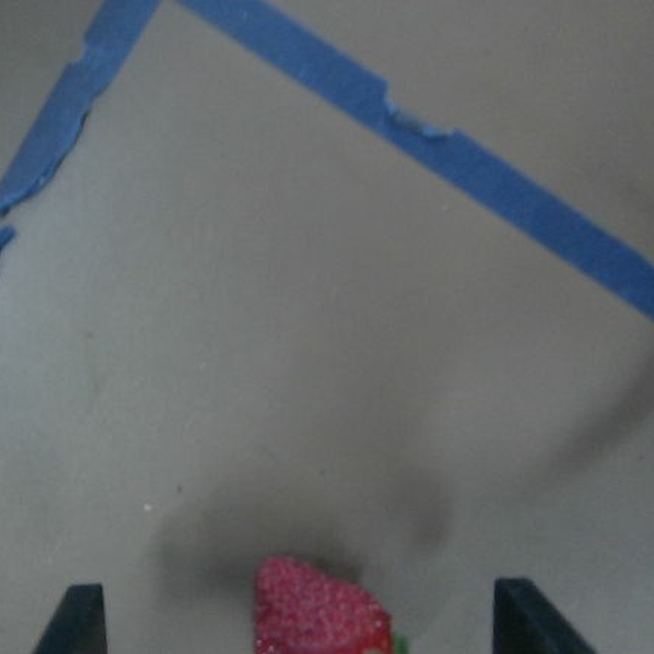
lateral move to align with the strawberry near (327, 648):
right: 0.5 cm
